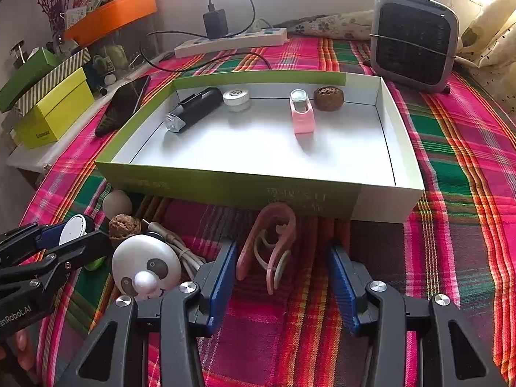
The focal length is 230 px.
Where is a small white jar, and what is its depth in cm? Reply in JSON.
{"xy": [237, 97], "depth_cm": 20.9}
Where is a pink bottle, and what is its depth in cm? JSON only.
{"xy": [302, 113], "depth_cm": 17.8}
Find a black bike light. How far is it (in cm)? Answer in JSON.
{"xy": [194, 111], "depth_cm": 21.3}
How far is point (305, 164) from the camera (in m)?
0.17
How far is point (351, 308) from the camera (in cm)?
7.0
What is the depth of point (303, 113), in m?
0.18
